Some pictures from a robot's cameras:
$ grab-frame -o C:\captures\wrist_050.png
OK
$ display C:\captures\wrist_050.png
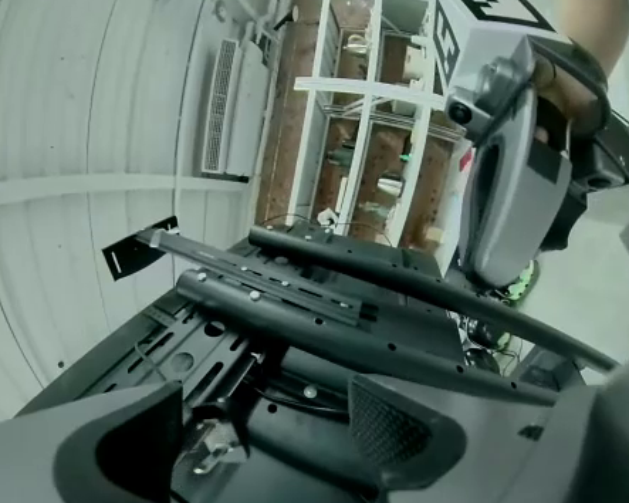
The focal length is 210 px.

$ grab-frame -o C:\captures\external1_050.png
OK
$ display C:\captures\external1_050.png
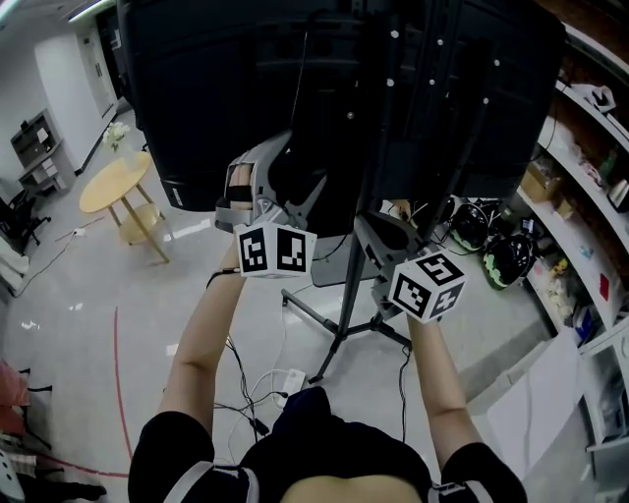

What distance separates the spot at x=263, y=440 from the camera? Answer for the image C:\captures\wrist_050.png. 20.3 centimeters
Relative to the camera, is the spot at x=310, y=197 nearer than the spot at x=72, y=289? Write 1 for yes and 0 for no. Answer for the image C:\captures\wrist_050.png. 0
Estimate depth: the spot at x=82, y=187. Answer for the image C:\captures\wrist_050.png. 77.1 centimeters
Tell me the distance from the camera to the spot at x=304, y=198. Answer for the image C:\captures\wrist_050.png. 206.6 centimeters
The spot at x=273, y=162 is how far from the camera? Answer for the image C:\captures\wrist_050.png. 241.4 centimeters
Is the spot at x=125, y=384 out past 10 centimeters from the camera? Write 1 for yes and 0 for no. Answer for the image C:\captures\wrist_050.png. 1
